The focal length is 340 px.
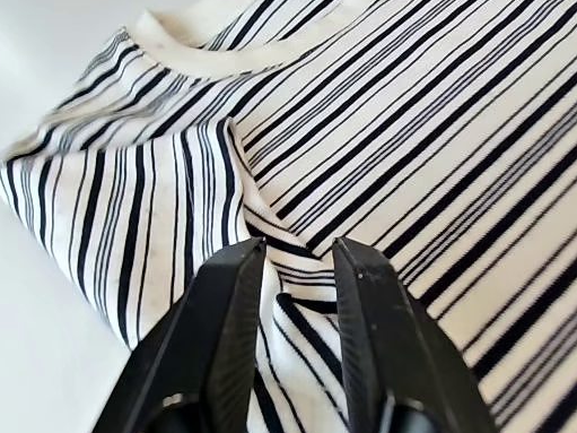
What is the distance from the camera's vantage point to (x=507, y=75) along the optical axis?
0.150 meters

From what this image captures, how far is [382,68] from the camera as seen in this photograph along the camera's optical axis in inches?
6.74

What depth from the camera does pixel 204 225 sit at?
0.452 ft

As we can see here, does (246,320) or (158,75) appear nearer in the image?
(246,320)

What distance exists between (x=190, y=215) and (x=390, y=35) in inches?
5.45

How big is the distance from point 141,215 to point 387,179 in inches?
4.07

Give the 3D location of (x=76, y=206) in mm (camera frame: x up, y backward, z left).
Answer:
(4, -156, 92)

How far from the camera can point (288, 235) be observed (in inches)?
5.17

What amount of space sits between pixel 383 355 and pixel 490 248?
0.259 ft

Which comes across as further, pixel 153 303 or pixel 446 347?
pixel 153 303

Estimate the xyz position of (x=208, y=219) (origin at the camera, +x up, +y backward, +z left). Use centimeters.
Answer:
(-0.2, -13.9, 3.2)

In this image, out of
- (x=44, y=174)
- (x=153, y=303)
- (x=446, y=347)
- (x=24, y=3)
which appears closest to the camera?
(x=446, y=347)

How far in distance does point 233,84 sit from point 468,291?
15.2 cm

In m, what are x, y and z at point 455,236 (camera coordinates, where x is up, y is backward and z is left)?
(-0.007, -0.117, -0.059)

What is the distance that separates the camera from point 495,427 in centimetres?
4.9

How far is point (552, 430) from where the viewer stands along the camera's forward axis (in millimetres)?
75

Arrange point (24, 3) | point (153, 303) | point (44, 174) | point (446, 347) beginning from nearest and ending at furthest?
1. point (446, 347)
2. point (153, 303)
3. point (44, 174)
4. point (24, 3)

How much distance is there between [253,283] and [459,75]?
140mm

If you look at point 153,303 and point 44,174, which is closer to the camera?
point 153,303

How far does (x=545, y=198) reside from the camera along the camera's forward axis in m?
0.116

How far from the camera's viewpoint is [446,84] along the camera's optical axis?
0.156 metres

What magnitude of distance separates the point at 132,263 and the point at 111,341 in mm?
29

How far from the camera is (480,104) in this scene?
0.146 m
